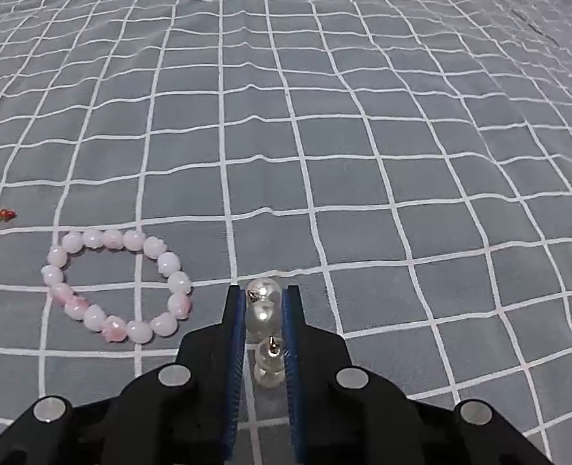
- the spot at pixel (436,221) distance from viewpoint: 226 mm
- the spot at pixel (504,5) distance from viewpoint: 451 mm
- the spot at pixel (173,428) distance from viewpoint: 69 mm
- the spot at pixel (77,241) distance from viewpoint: 193 mm
